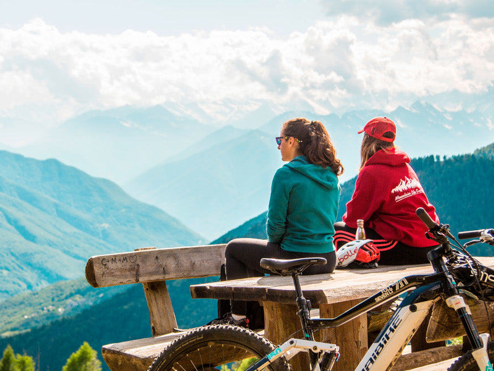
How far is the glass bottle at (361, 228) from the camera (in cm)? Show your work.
Opposite edges: (360, 219), (360, 239)
Physical span ≈ 18.6 cm
Span in pixels = 239 - 219 = 20 px
Focal length ≈ 600 px
Depth = focal length * physical span / span in pixels = 600 * 18.6 / 20 = 558.0 cm
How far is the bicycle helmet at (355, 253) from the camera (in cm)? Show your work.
Opposite edges: (336, 253), (380, 253)
Physical span ≈ 38.0 cm
Span in pixels = 380 - 336 = 44 px
Depth = focal length * physical span / span in pixels = 600 * 38.0 / 44 = 518.2 cm
